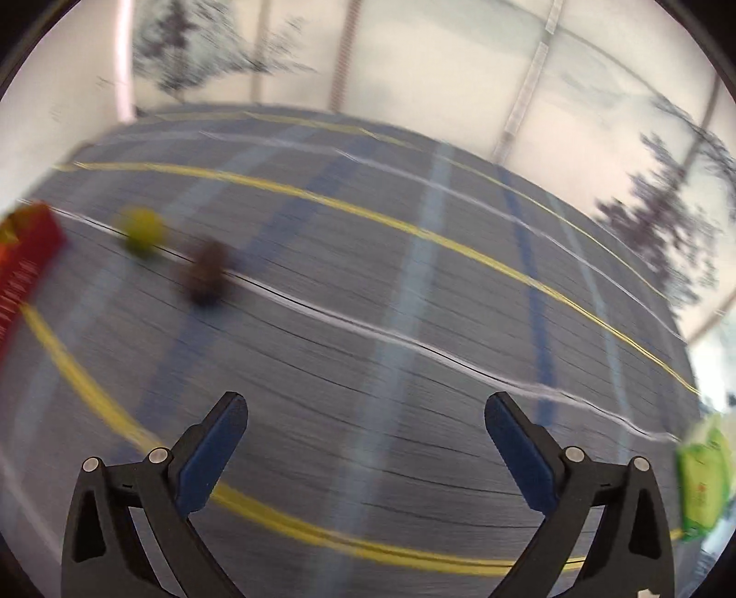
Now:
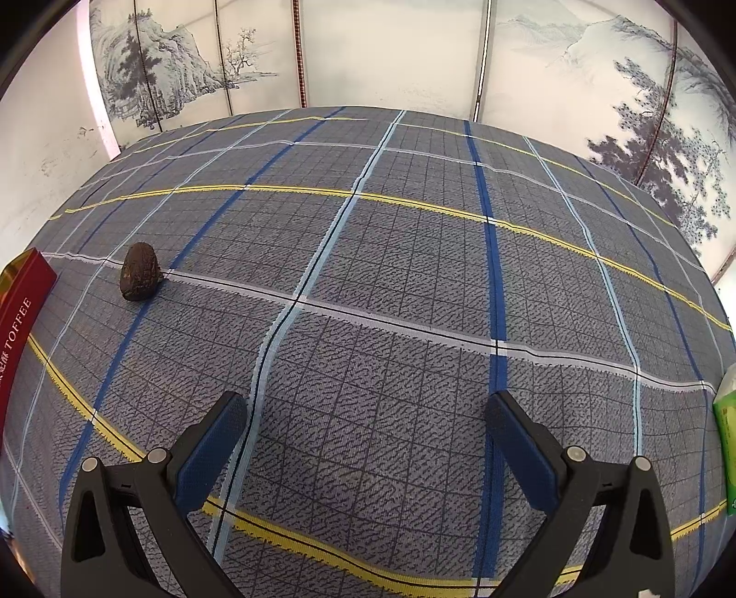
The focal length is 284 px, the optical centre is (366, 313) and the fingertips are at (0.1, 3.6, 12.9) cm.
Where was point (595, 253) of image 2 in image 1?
[602, 320]
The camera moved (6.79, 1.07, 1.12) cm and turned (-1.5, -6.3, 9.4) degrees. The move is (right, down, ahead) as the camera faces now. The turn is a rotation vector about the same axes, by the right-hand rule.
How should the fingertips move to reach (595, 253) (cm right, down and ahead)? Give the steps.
In image 1: (602, 320)
Lens distortion: too large to triangulate
Depth by eye ≈ 17.6 cm
Right of the camera ≈ 19.3 cm
Down from the camera ≈ -5.1 cm
Offset = (right, down, depth) − fingertips = (19.3, -5.1, 17.6) − (0.1, 3.6, 12.9) = (19.2, -8.7, 4.7) cm
Is that point where the fingertips would close? no
